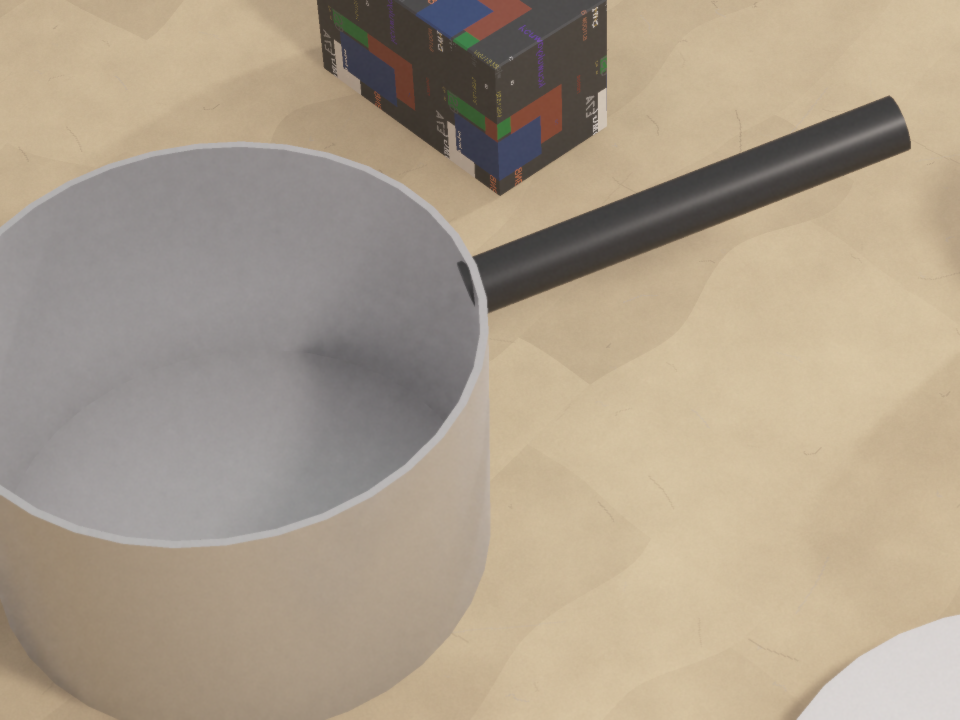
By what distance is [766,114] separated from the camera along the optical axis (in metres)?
1.142

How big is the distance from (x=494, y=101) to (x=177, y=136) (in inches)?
6.40

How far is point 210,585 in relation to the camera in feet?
2.792

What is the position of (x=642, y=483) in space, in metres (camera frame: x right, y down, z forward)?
(0.064, 0.049, 0.996)

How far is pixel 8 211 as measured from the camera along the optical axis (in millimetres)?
1116

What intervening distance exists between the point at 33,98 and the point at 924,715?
1.691 feet

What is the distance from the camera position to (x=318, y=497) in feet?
3.255

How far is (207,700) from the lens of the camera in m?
0.903

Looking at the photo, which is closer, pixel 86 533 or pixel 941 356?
pixel 86 533

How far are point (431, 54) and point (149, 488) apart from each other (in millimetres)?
233

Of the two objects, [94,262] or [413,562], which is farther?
[94,262]

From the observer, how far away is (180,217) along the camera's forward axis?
991 mm

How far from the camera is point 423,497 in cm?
87.3

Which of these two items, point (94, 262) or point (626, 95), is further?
point (626, 95)

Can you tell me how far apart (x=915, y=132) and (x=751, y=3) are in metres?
0.115

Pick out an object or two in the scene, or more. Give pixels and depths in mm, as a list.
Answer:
- pot (281, 407): 1025 mm

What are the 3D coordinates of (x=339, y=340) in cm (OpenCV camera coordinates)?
(-5.8, -0.8, 103.4)

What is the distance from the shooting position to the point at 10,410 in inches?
38.67
